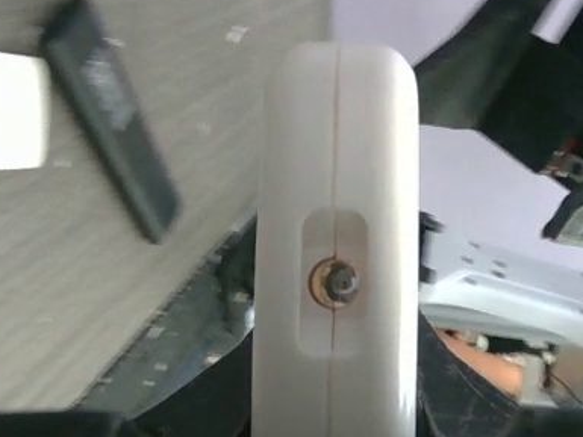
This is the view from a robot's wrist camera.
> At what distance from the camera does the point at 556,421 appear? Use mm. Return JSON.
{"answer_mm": 33}
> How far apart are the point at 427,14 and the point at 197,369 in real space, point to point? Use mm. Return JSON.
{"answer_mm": 500}
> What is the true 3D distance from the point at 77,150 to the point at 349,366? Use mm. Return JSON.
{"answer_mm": 307}
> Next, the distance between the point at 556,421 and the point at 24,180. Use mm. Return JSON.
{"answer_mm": 309}
